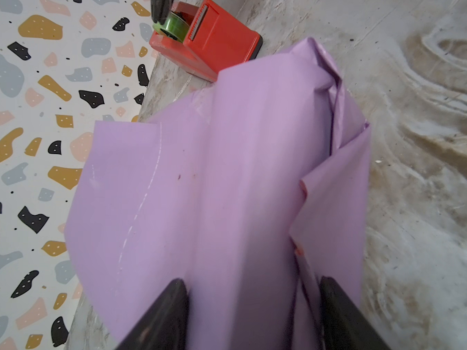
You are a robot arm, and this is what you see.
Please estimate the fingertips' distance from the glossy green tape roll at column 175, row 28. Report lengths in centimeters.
26.9 cm
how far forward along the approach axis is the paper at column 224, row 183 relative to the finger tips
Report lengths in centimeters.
0.9 cm
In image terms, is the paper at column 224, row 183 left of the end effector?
yes
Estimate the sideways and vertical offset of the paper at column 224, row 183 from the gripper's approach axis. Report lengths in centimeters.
1.0 cm to the left, 4.5 cm up
